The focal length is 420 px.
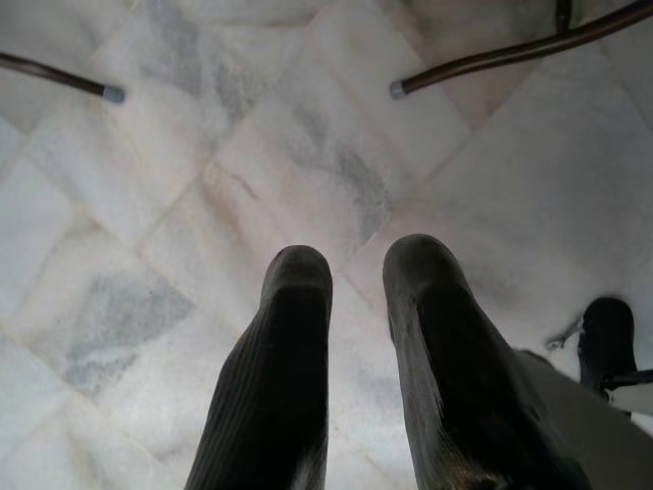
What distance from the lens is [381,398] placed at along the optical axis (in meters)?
0.657

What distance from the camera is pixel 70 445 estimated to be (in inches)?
27.70

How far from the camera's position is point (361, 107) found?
65.9cm

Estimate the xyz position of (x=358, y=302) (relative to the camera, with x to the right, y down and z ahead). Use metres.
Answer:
(0.046, 0.091, 0.662)

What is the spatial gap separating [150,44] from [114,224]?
0.303 m

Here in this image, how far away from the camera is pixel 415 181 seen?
655 millimetres

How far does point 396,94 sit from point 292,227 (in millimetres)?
263

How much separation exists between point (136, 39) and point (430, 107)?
0.495 metres

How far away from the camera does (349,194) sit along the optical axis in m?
0.662

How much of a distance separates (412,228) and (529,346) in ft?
0.839

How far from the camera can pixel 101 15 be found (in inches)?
27.39

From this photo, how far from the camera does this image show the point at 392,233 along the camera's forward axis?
65.8 cm

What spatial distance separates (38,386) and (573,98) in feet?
3.232

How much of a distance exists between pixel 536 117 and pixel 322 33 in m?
0.358

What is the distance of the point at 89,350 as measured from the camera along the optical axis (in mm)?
698

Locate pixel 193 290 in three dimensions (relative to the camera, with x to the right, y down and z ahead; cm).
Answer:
(-22.2, 7.4, 68.1)

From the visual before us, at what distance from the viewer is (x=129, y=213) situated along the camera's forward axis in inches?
27.17

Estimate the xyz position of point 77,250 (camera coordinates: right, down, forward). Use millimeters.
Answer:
(-424, 9, 699)
